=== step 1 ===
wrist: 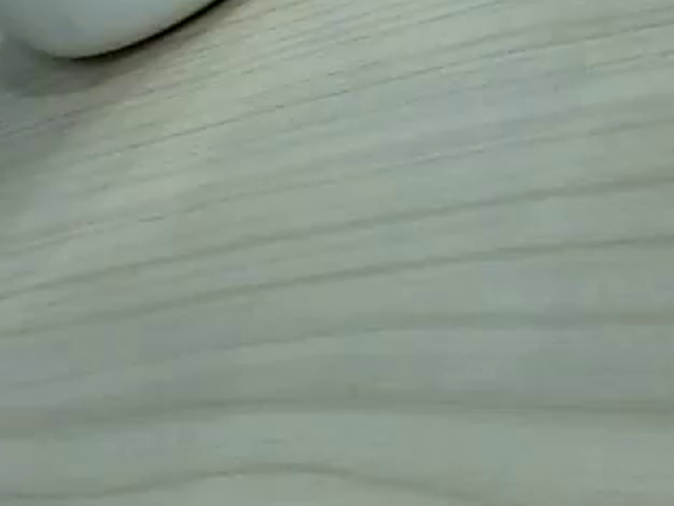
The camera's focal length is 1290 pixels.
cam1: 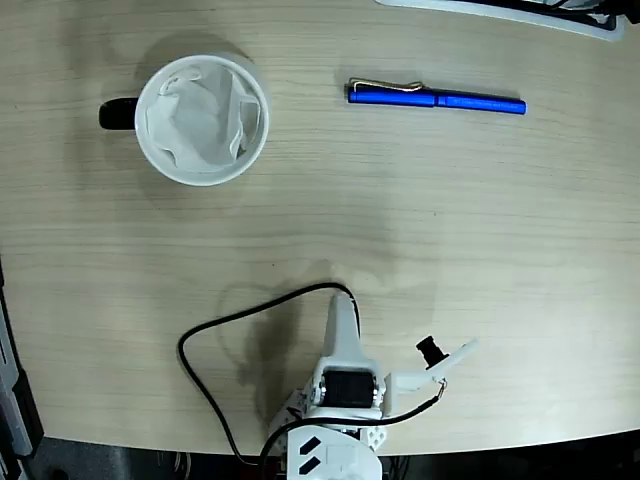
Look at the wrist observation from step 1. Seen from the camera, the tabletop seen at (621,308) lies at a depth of 10.6 centimeters.
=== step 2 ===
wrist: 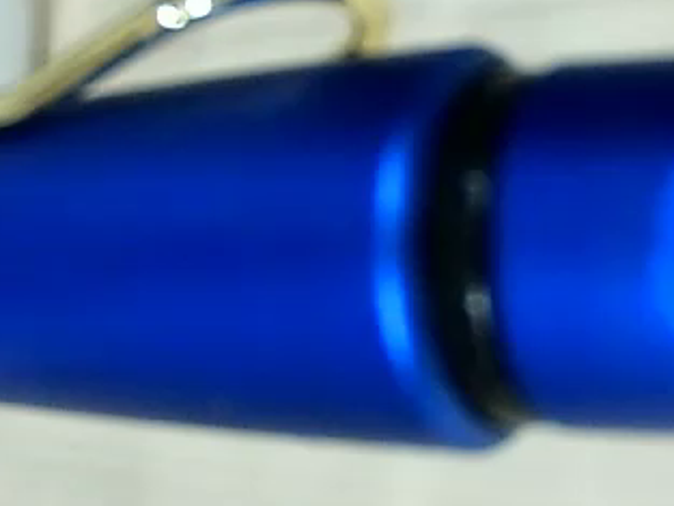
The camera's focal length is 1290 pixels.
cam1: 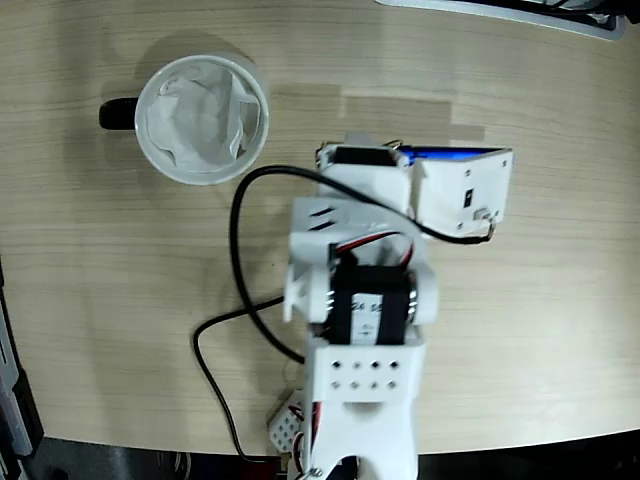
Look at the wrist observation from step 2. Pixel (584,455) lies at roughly 9.9 centimeters from the camera.
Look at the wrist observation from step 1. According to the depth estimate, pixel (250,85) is 17.4 centimeters from the camera.
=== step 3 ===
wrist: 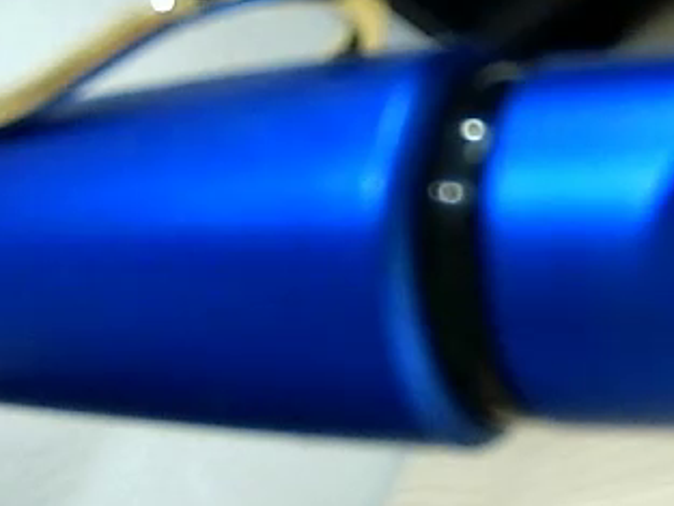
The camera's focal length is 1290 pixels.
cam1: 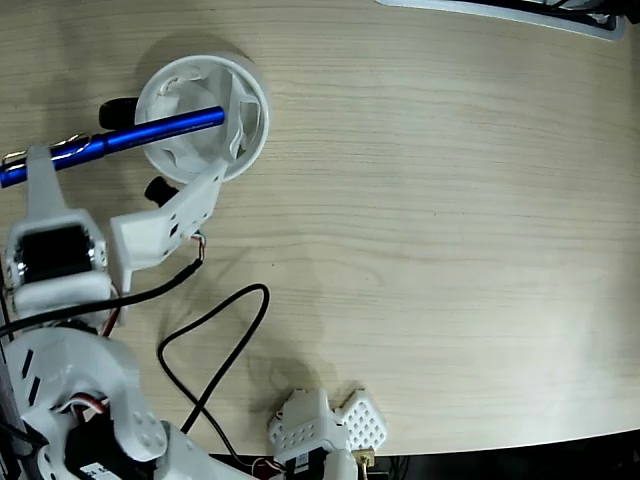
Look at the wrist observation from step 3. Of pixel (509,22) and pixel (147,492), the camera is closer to pixel (147,492).
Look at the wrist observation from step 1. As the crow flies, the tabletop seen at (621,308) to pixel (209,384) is 4.6 centimeters.
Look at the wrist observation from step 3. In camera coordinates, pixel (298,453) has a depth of 37.8 centimeters.
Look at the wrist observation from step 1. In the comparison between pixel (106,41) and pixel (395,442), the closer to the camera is pixel (395,442).
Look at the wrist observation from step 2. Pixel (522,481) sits 10.3 centimeters from the camera.
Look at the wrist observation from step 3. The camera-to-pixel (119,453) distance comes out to 35.8 centimeters.
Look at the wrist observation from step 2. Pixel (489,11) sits 11.0 centimeters from the camera.
